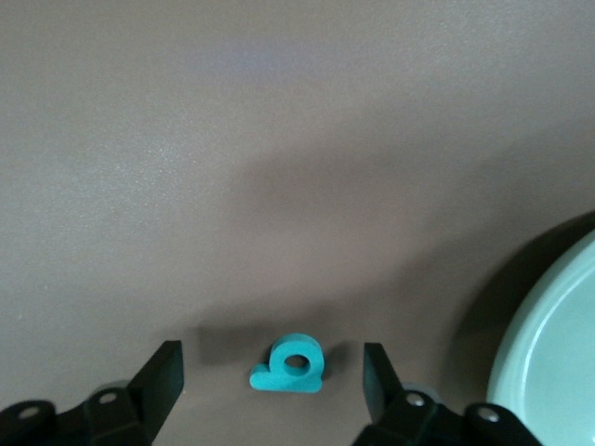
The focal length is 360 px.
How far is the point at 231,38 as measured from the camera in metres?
0.14

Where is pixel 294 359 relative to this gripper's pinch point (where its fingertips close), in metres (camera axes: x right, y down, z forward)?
(0.008, 0.002, 0.000)

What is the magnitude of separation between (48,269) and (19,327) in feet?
0.10

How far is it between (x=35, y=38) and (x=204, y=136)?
0.250 ft

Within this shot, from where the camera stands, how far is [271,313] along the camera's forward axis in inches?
6.33

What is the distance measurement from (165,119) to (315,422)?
0.15 m

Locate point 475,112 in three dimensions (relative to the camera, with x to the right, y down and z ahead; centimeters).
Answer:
(7.4, -4.7, 15.0)

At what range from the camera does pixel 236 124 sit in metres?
0.15

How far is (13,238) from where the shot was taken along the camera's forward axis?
15.3 centimetres

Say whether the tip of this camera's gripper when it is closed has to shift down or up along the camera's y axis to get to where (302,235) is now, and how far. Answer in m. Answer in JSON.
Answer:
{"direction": "up", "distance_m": 0.055}

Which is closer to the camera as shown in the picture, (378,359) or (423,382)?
(378,359)

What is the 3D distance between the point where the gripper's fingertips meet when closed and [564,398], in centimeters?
13.4

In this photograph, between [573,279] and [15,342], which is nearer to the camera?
[573,279]

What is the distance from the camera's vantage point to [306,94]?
14.8cm

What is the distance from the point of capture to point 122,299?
158 millimetres

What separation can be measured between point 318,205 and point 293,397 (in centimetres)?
9.0

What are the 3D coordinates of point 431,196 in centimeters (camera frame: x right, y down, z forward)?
(5.7, -1.2, 15.5)

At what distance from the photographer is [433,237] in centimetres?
15.7

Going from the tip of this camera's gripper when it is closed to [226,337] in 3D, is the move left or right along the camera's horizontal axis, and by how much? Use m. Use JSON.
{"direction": "left", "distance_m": 0.022}

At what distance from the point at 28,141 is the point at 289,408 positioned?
0.16 metres

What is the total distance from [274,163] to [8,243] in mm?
120

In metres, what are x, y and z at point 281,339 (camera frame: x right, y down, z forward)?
(-0.008, 0.052, 0.161)

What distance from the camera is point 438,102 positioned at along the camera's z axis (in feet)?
0.49

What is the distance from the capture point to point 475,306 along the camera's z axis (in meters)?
0.16

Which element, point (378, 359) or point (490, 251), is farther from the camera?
point (490, 251)
